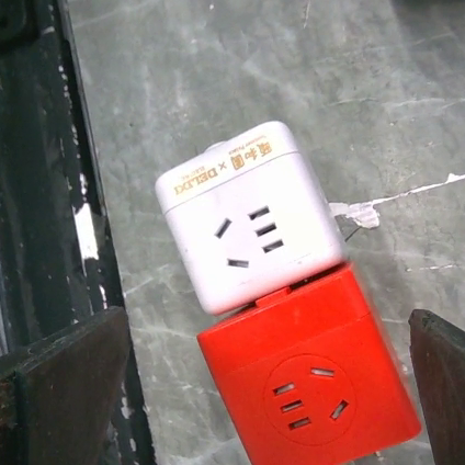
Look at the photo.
Query: What distance is the white cube located at (x=250, y=214) from the camera at? Reply in plain English.
Result: The white cube located at (x=250, y=214) is at a depth of 0.170 m.
Query: How far is the white cube located at (x=250, y=214) laterally from where the fingertips are? Reply in plain English.
Result: The lateral move that lines the hand up with the white cube located at (x=250, y=214) is 0.007 m to the left.
